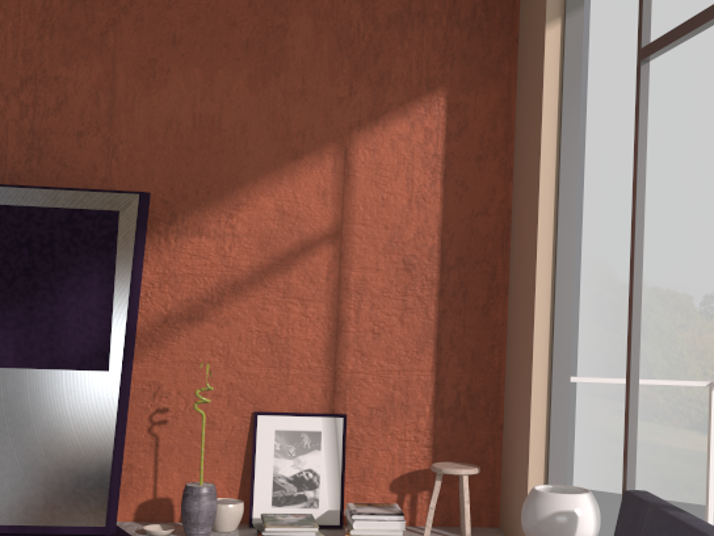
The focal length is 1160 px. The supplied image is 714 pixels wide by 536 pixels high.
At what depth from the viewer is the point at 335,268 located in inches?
232

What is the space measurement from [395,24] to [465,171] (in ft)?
2.74

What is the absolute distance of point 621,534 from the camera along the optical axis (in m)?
2.96

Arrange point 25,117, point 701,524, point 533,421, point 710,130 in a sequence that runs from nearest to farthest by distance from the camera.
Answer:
point 701,524, point 533,421, point 25,117, point 710,130

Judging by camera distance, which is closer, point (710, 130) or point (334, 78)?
point (334, 78)

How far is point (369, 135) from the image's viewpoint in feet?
19.4

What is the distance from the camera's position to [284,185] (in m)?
5.87

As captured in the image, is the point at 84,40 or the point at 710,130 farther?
the point at 710,130

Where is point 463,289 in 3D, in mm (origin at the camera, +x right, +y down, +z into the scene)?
(548, 110, 5939)

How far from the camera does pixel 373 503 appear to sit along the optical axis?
5.65m

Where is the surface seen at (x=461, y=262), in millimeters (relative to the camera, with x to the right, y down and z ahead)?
(535, -31, 5941)

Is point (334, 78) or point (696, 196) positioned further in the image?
point (696, 196)

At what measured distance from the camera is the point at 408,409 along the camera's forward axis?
590 centimetres

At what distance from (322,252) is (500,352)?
105cm

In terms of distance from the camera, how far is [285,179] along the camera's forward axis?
19.3ft

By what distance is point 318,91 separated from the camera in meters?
5.89

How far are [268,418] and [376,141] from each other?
1.49m

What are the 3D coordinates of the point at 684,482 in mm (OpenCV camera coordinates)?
(6245, 4092, 22035)

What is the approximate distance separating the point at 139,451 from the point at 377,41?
7.74 feet

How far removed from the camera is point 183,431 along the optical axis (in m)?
5.81

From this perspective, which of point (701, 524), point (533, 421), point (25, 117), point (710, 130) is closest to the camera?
point (701, 524)

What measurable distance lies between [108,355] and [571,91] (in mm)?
2452

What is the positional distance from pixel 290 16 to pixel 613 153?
713 inches
